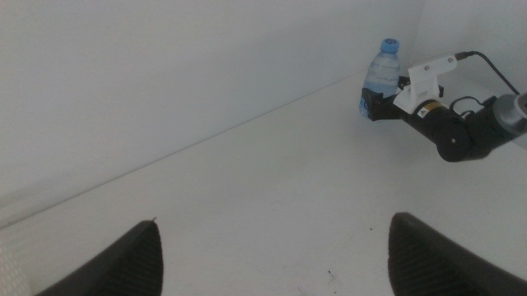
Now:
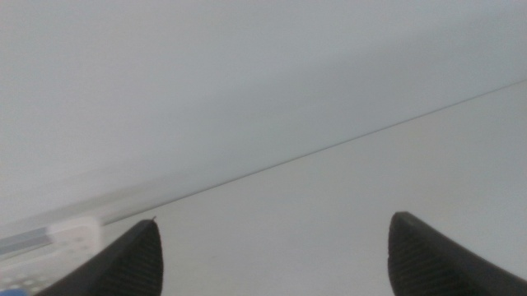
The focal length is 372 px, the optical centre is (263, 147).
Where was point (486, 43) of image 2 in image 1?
[309, 43]
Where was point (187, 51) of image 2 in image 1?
[52, 56]
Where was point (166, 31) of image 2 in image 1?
[30, 40]
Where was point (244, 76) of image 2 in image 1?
[110, 77]
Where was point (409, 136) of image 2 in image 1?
[266, 121]
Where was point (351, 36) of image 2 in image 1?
[197, 40]
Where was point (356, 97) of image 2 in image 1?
[215, 92]
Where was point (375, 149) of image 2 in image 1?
[240, 135]
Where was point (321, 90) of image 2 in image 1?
[183, 86]
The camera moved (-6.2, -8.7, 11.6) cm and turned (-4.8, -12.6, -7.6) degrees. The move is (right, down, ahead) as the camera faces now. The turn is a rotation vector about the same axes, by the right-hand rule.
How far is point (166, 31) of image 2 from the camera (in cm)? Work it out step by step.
Same point in image 1: (30, 40)
Lens distortion: small
With the camera's turn undone = (30, 40) rotated by (4.8, 12.6, 7.6) degrees = (143, -5)
Disparity in y = -5 - 31 = -36 px
Pixels from centre = -5 - 147 = -152 px
Depth = (focal length * move down - pixels from centre * move ahead) / disparity = (372 * (-8.7) - (-152) * 11.6) / (-36) = (-3236.4 - (-1763.2)) / (-36) = -1473.2 / (-36) = 40.9 cm
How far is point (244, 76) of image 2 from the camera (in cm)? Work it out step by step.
Same point in image 1: (110, 77)
Lens distortion: small
With the camera's turn undone = (110, 77) rotated by (4.8, 12.6, 7.6) degrees = (209, 36)
Disparity in y = 36 - 76 = -40 px
Pixels from centre = 36 - 147 = -111 px
Depth = (focal length * move down - pixels from centre * move ahead) / disparity = (372 * (-8.7) - (-111) * 11.6) / (-40) = (-3236.4 - (-1287.6)) / (-40) = -1948.8 / (-40) = 48.7 cm
